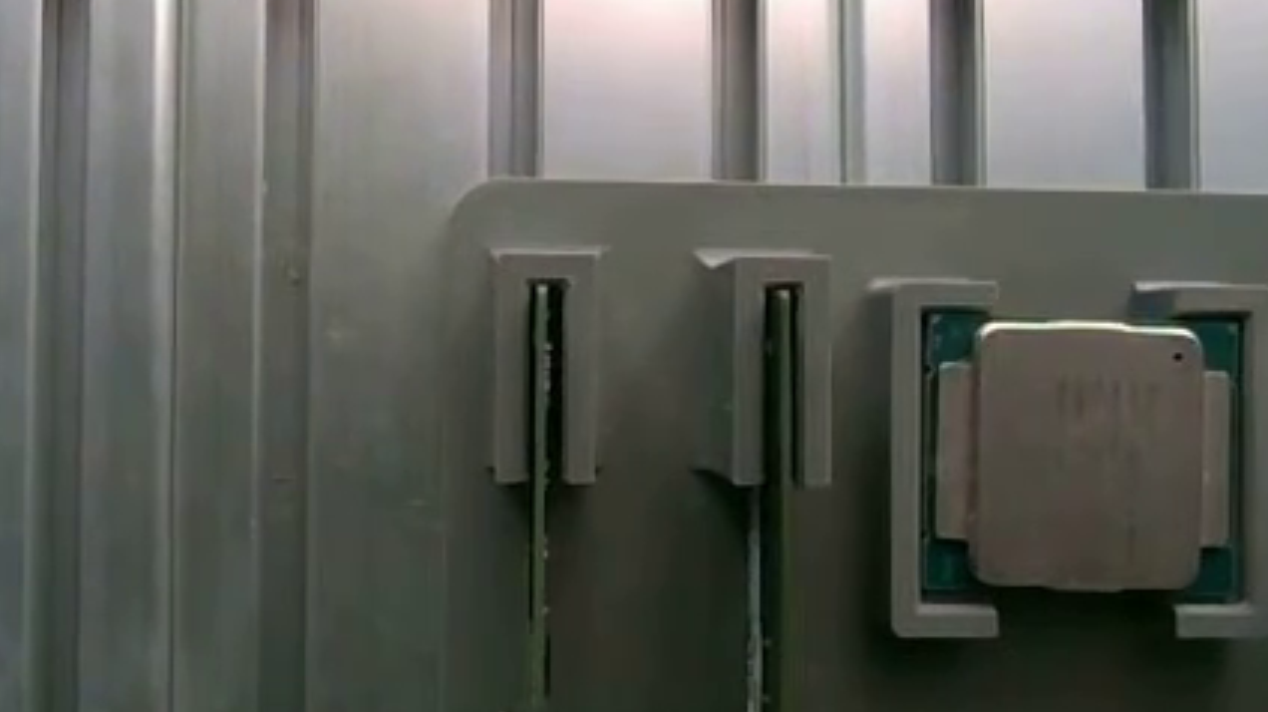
| required jaw opening for the square silver processor chip near (1087, 492) | 4 cm |
| the square silver processor chip near (1087, 492) depth | 19 cm |
